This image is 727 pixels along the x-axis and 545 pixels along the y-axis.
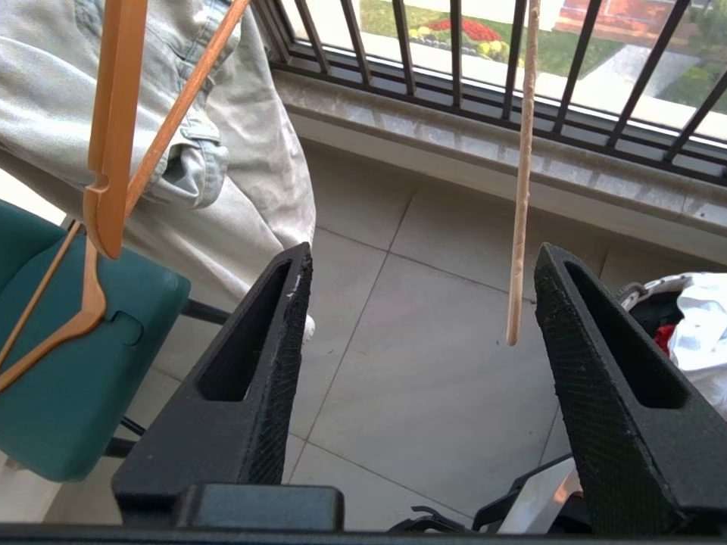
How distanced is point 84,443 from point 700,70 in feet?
4.329

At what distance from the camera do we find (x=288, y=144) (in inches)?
35.60

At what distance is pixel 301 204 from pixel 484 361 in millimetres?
676

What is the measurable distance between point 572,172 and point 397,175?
1.791 feet

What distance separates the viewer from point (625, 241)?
1.339m

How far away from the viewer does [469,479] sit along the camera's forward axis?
1.289 metres

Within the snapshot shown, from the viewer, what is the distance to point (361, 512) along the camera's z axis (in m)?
1.327

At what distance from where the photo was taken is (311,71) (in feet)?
4.662

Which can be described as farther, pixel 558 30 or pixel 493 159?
pixel 493 159

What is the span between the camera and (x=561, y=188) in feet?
3.951

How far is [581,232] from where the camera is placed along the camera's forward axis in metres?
1.391

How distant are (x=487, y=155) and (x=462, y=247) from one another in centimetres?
30.2

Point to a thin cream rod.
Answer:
(519, 188)

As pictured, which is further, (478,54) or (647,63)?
(478,54)

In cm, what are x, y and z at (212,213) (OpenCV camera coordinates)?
(-20.6, -8.0, 68.4)

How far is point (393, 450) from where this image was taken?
134.9 cm

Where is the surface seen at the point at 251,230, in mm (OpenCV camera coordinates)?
(-172, -65, 767)
